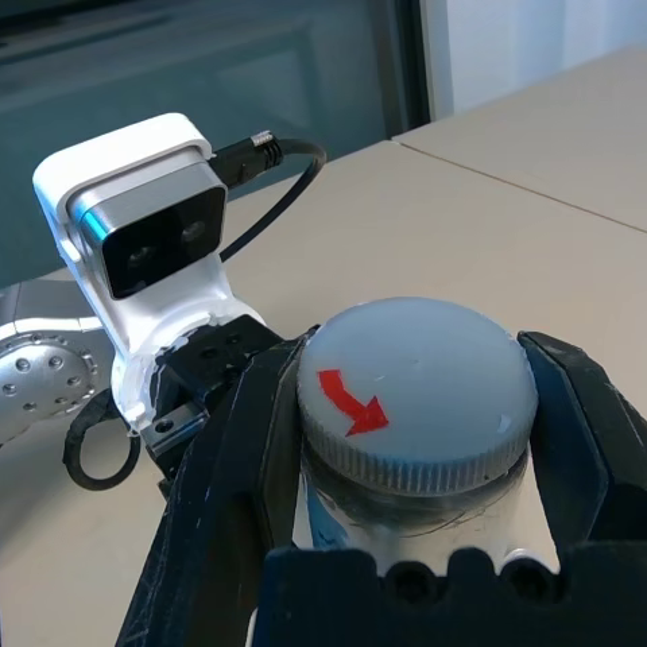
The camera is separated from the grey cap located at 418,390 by 10.4 cm.
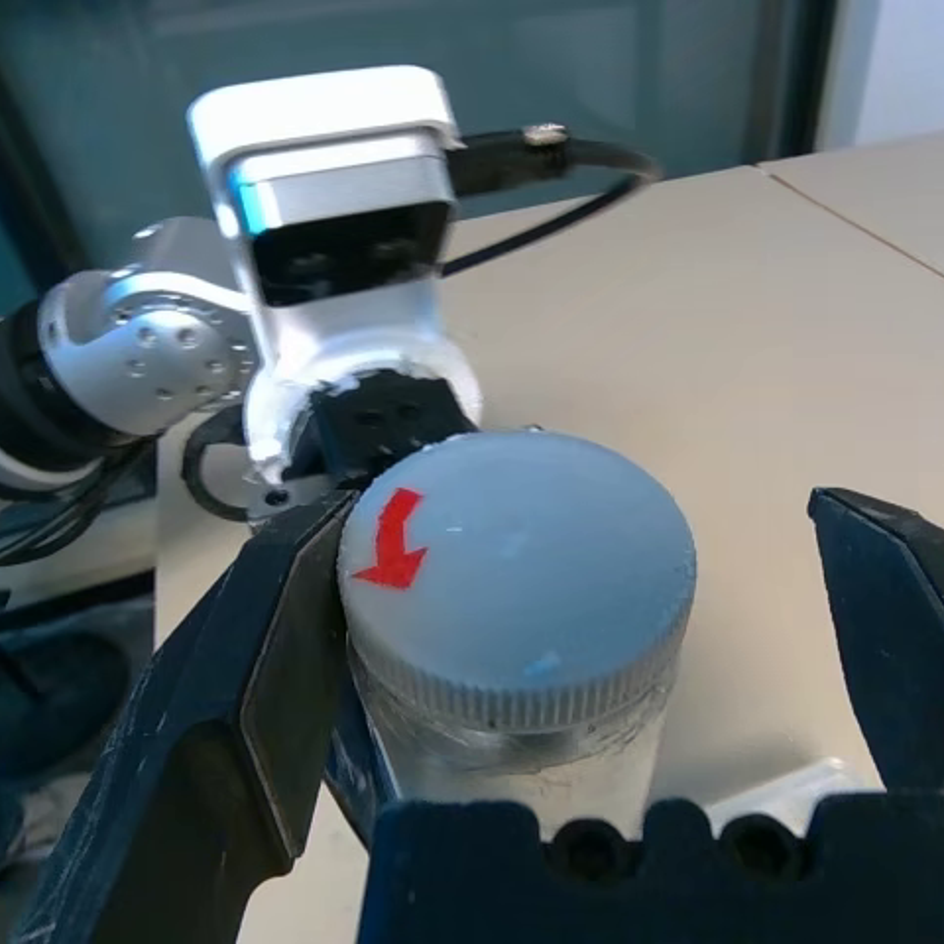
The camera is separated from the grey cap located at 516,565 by 10.9 cm.
